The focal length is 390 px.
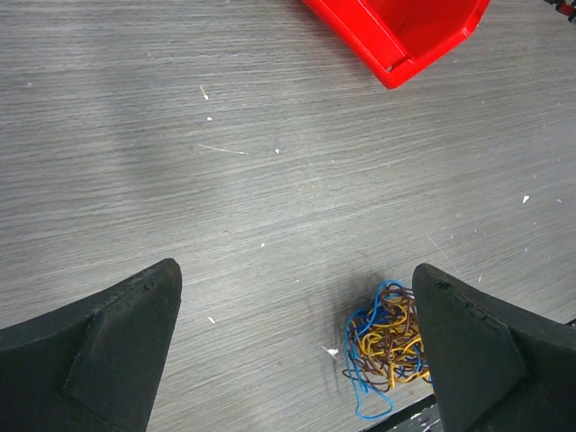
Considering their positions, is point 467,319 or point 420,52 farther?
point 420,52

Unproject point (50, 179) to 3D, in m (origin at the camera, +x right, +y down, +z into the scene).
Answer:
(-0.145, -0.022, 0.241)

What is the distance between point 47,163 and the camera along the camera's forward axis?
239 millimetres

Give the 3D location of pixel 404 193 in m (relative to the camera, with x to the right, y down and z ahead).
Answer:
(0.108, -0.021, 0.356)

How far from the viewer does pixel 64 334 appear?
78 millimetres

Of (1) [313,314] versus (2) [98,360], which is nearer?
(2) [98,360]

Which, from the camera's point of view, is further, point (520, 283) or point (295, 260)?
point (520, 283)

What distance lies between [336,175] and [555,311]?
0.391 meters

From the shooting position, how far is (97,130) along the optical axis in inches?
9.73

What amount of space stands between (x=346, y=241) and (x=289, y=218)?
0.061 m

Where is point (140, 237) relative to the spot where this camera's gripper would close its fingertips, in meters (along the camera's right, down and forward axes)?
(-0.103, -0.004, 0.119)

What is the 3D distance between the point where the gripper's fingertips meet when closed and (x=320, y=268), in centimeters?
18.7

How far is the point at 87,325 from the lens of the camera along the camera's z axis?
0.085m

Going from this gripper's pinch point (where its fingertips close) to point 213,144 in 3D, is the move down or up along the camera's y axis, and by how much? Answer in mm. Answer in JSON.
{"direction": "up", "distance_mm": 69}

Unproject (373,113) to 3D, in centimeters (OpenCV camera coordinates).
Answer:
(7.2, -8.7, 32.8)

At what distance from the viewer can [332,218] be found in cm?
32.9

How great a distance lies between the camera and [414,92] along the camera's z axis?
34.1 centimetres

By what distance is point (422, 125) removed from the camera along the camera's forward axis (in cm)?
35.2

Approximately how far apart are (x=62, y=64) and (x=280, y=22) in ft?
0.478

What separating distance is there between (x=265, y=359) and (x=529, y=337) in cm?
28.0

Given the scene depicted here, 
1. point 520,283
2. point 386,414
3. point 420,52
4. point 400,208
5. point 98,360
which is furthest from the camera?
point 520,283

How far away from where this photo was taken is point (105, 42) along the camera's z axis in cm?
24.1

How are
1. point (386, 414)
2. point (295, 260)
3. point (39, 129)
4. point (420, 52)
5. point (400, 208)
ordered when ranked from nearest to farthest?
point (39, 129) < point (420, 52) < point (295, 260) < point (400, 208) < point (386, 414)

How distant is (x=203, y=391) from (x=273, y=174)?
0.590 ft

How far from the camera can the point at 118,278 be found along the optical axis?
0.267 m

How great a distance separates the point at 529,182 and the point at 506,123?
80 mm

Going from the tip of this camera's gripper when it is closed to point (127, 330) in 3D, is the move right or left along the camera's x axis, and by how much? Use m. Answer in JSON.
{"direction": "left", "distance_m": 0.045}
